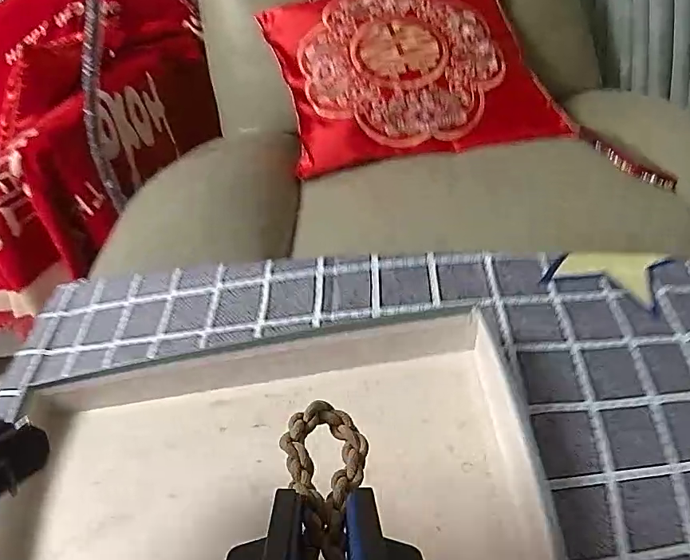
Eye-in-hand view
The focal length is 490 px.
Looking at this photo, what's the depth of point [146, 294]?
about 0.375 m
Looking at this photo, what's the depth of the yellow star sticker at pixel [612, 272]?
about 0.310 m
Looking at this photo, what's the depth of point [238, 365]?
about 0.272 m
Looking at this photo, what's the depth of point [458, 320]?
about 0.258 m
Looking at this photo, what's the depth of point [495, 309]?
about 0.300 m
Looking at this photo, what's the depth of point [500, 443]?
about 0.226 m
